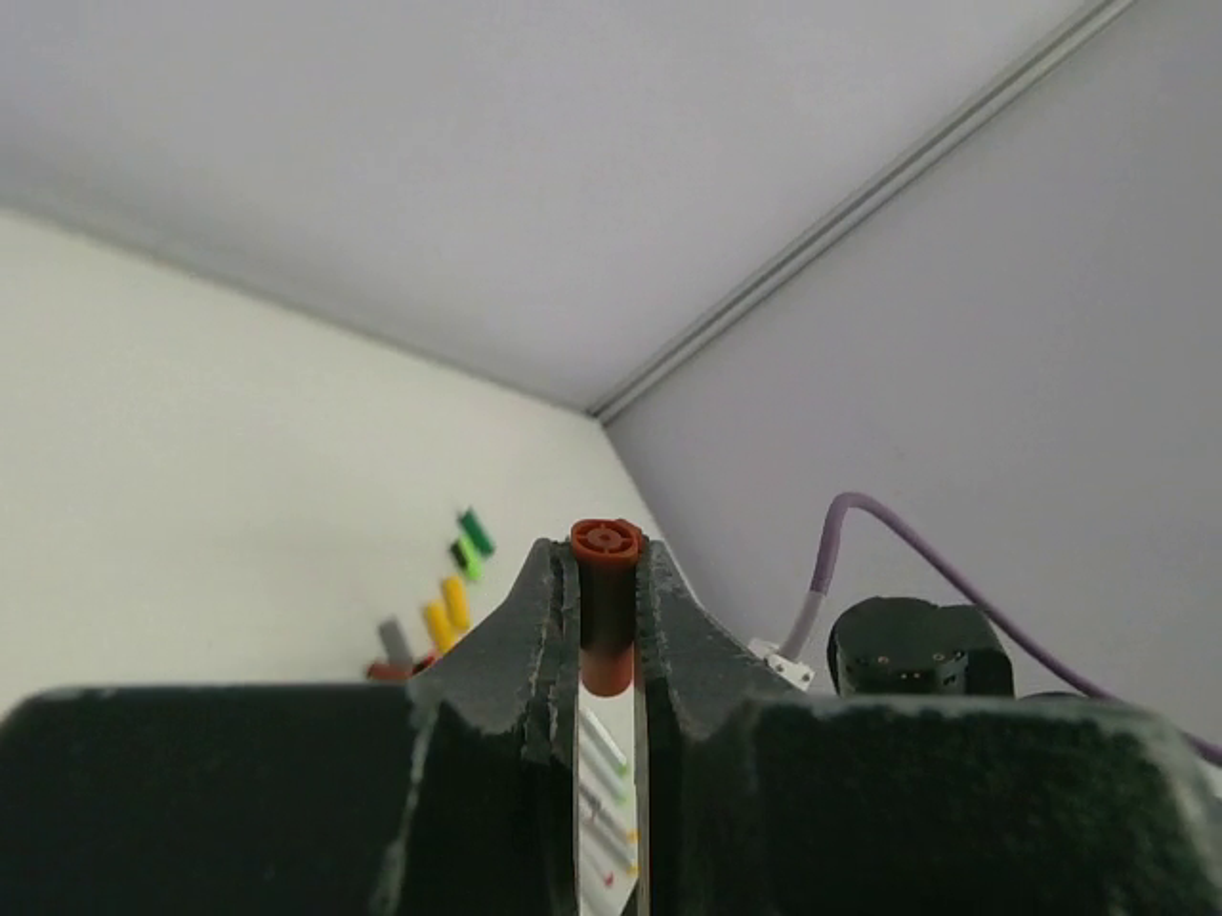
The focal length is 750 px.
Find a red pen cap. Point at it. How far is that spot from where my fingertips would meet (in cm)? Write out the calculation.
Where the fingertips would meet: pixel (612, 556), depth ≈ 14.9 cm
Red pen cap: pixel (608, 607), depth ≈ 12.9 cm
Ahead = object depth - fingertip depth = 12.9 - 14.9 = -2.0 cm
Right of the fingertips ≈ -0.1 cm
Down from the fingertips ≈ 0.7 cm
Total distance = √(ahead² + right² + down²) = √((-2.0)² + (-0.1)² + 0.7²) = 2.1 cm
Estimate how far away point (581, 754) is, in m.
0.545
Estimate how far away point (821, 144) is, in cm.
79.1
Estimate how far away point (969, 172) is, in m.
0.847
